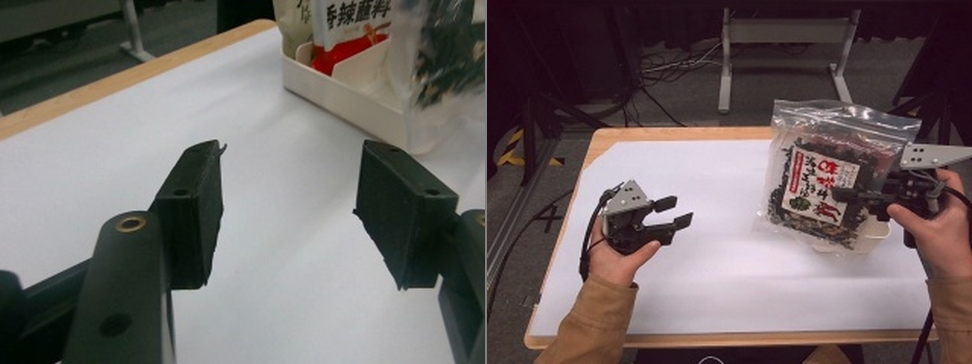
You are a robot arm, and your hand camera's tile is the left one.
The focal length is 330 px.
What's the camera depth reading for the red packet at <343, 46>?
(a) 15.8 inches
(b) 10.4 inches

(a)

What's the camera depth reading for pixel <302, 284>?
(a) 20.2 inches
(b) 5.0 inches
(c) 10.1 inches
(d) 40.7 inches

(c)

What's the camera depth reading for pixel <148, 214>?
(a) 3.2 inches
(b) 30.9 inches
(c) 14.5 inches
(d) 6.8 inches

(a)

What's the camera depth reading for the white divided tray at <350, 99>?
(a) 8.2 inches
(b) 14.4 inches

(b)

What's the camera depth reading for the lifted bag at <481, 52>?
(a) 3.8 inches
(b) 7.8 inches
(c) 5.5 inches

(b)

